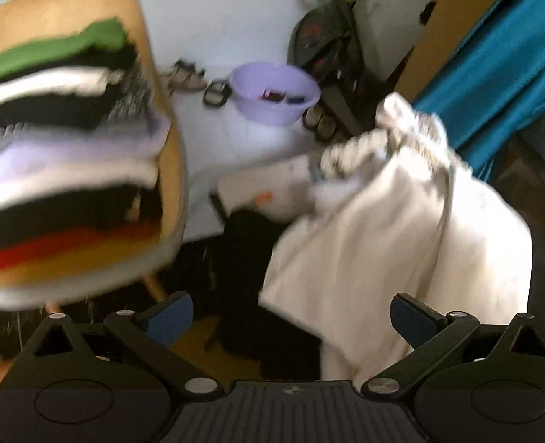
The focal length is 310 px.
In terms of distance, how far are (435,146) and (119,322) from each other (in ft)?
2.134

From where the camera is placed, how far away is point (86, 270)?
46.5 centimetres

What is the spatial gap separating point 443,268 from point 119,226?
1.579 feet

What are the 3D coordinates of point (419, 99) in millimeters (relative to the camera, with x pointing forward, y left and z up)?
(637, -335, 282)

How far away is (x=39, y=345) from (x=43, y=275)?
48.7 centimetres

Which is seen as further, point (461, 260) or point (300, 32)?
point (300, 32)

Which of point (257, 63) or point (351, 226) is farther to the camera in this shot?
point (257, 63)

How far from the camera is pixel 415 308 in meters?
0.109

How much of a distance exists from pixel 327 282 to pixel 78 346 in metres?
0.322

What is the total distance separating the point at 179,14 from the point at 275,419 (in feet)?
5.822

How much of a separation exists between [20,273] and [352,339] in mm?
526

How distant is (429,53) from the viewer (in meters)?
0.632

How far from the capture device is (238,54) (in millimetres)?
1695

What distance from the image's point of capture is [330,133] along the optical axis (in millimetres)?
1552

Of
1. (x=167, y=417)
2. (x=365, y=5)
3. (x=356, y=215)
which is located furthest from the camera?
(x=365, y=5)

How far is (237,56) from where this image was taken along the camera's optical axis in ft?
5.585

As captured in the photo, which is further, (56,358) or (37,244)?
(37,244)

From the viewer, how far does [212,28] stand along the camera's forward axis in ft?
4.871

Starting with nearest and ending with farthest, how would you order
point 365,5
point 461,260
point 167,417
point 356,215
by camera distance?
point 167,417 < point 461,260 < point 356,215 < point 365,5

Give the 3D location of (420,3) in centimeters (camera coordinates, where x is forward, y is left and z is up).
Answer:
(118.5, -73.1, 110.4)

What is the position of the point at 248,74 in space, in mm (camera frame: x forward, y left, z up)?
(1615, 140, 806)

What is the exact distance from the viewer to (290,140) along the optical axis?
153.1cm

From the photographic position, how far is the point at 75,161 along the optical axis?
1.270 feet
